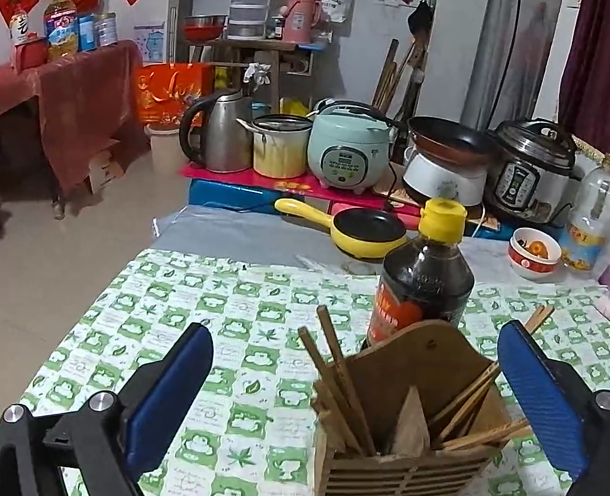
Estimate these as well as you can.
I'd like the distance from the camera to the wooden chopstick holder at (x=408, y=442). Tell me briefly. Somewhere near 232 millimetres.
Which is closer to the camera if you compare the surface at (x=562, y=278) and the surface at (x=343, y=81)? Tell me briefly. The surface at (x=562, y=278), by the look of it.
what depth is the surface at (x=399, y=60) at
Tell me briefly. 2012 millimetres or so.
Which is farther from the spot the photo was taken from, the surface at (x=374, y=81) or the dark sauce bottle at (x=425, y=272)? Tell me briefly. The surface at (x=374, y=81) is more distant.
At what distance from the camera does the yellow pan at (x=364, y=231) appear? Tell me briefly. It's about 681 millimetres away.
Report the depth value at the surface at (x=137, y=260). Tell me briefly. 602 millimetres or so.
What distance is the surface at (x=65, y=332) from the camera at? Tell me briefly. Close to 1005 millimetres.
